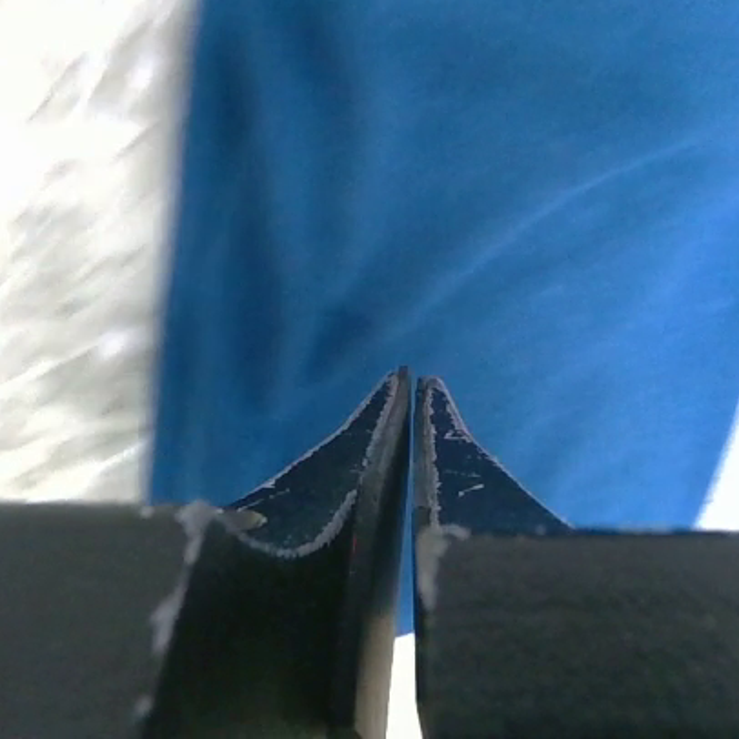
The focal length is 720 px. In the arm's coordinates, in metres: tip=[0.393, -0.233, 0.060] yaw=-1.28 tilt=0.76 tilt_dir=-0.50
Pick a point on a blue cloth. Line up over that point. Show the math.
Blue cloth: pixel (514, 110)
Spot straight below the gripper: (331, 328)
Gap right in the image ≈ 0.053 m
Gap up in the image ≈ 0.051 m
Image right, in the arm's axes = (cos(yaw), sin(yaw)) = (cos(-1.28), sin(-1.28)) = (0.287, -0.958)
Image up, in the arm's axes = (-sin(yaw), cos(yaw)) = (0.958, 0.287)
Move = gap right × image right + gap up × image up = 0.053 × (0.287, -0.958) + 0.051 × (0.958, 0.287) = (0.064, -0.036) m
Goal = tip + move = (0.393, -0.233) + (0.064, -0.036) = (0.457, -0.269) m
Distance to move = √(0.064² + (-0.036)²) = 0.073 m
Already lined up (within 0.02 m)? 0.073 ≥ 0.02, so no
